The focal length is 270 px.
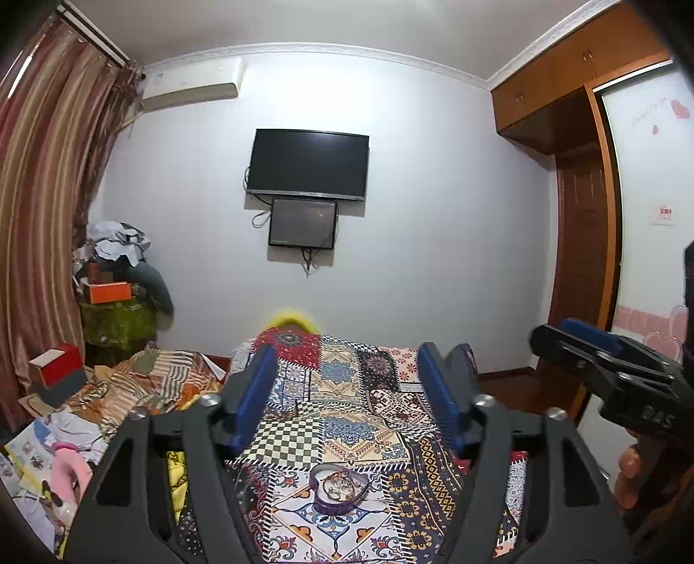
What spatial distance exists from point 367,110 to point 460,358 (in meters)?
1.830

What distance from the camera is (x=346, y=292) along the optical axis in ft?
5.589

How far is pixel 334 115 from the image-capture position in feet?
5.089

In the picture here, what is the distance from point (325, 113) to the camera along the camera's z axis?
5.060 feet

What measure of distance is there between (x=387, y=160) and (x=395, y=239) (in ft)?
1.760

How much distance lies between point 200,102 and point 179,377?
6.031ft

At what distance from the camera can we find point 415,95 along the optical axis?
159.0cm

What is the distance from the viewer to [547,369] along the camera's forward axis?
1.701 metres

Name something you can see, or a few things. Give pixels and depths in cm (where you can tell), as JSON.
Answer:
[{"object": "TV", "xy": [308, 163], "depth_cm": 150.8}, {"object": "wooden wardrobe", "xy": [577, 243]}, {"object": "purple heart-shaped jewelry box", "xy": [338, 488], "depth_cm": 34.2}, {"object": "patchwork bedspread", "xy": [347, 390], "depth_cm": 81.8}, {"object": "cluttered green stand", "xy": [116, 321]}, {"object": "red box", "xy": [56, 368]}]

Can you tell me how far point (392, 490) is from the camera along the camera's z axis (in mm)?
366

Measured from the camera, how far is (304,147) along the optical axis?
1.493m

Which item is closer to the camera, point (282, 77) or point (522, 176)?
point (282, 77)

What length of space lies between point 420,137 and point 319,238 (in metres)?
1.017

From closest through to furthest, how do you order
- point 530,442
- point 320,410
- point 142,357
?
point 530,442 < point 320,410 < point 142,357

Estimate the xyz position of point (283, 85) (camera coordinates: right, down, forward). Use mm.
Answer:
(-462, -1378, 1481)

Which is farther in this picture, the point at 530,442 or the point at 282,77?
the point at 282,77

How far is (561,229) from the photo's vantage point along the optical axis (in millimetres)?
1715

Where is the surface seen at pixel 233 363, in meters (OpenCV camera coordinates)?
(-0.387, 0.284, 0.810)
